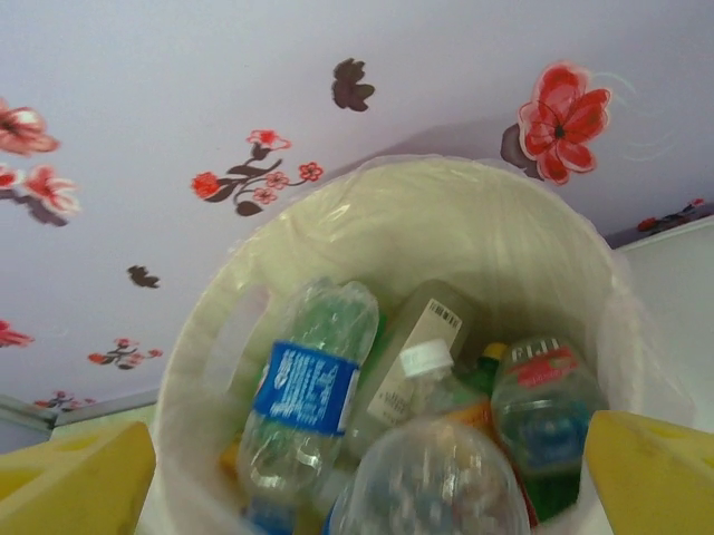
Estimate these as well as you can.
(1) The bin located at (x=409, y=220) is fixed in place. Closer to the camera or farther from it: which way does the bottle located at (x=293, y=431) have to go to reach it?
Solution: farther
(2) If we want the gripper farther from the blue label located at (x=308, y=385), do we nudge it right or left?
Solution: right
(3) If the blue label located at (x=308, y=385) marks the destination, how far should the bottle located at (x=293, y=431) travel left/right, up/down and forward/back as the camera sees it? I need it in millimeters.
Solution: right 7, up 24, forward 4
